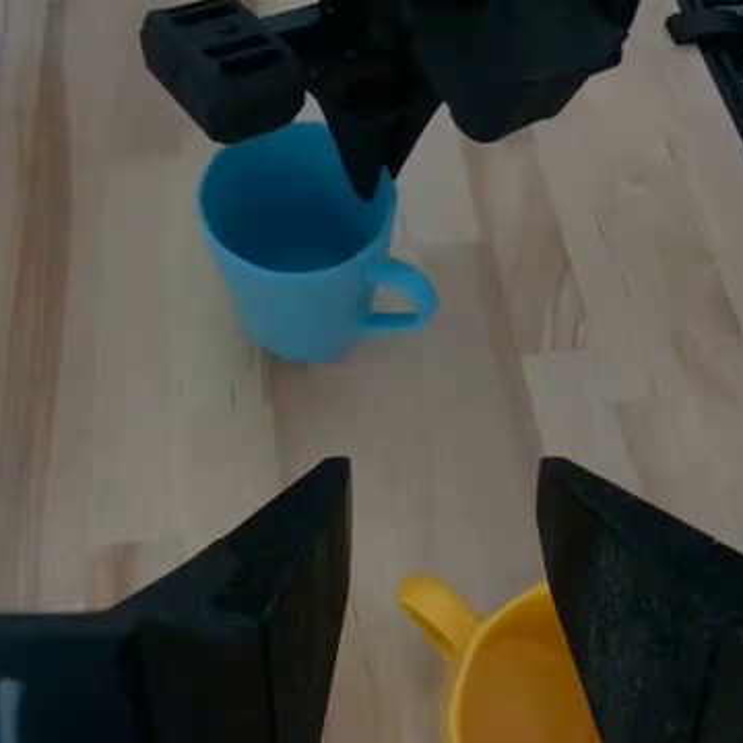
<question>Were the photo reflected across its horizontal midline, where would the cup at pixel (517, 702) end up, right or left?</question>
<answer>right</answer>
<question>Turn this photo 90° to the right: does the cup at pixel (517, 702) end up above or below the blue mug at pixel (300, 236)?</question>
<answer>below</answer>
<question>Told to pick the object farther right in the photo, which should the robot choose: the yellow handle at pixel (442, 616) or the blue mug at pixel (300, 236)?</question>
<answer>the yellow handle</answer>
